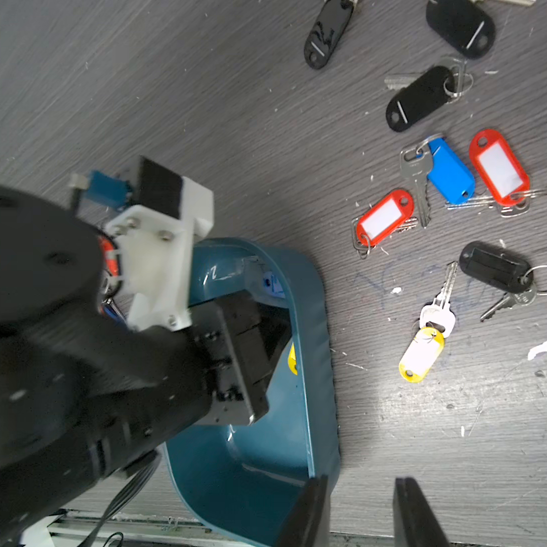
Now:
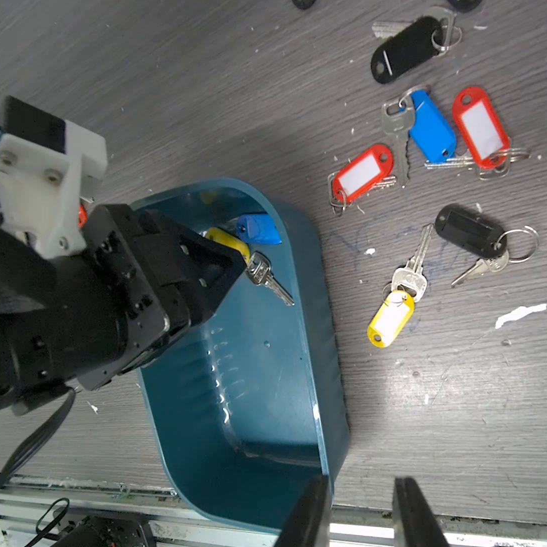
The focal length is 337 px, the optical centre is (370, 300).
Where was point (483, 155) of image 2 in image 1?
[503, 193]
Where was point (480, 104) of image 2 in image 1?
[496, 145]
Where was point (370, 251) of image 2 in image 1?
[397, 290]
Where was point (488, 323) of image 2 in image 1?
[520, 355]
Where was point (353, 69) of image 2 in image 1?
[368, 120]
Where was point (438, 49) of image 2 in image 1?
[450, 95]
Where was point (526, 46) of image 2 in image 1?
[538, 86]
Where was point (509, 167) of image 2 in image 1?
[531, 203]
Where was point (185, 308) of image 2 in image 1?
moved
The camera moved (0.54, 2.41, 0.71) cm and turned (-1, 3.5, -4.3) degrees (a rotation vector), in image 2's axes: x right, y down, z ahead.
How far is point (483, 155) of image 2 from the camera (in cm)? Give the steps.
Same point in image 1: (503, 193)
Lens distortion: small, but non-square pixels can throw off triangulation
Depth ≈ 21.3 cm
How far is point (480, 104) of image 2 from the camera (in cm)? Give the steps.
Same point in image 1: (496, 145)
Lens distortion: small, but non-square pixels can throw off triangulation
Depth ≈ 20.8 cm
